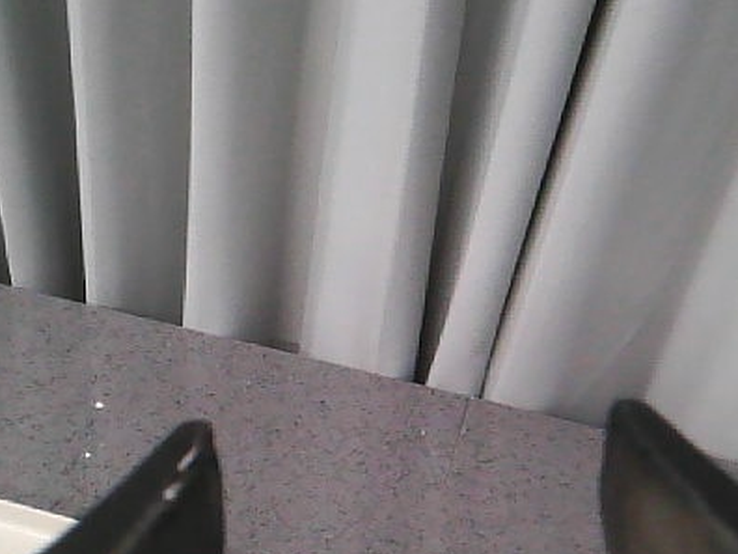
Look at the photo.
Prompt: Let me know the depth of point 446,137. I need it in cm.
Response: 59.7 cm

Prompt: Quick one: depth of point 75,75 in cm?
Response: 64.0 cm

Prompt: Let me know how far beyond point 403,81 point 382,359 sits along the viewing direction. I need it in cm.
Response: 12.4 cm

